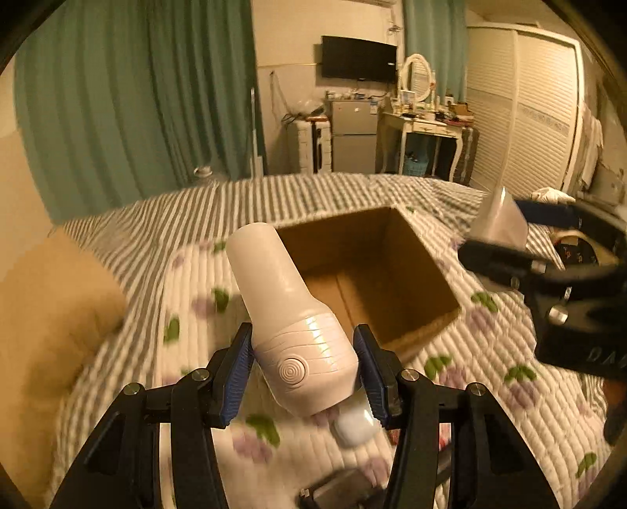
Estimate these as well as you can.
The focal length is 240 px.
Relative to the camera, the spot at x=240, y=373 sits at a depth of 0.088 metres.
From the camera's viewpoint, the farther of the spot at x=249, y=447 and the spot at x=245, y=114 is the spot at x=245, y=114.
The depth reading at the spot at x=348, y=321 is 0.332 metres.
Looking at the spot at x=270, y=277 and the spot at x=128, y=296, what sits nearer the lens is the spot at x=270, y=277.
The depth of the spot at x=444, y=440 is 0.189 metres.
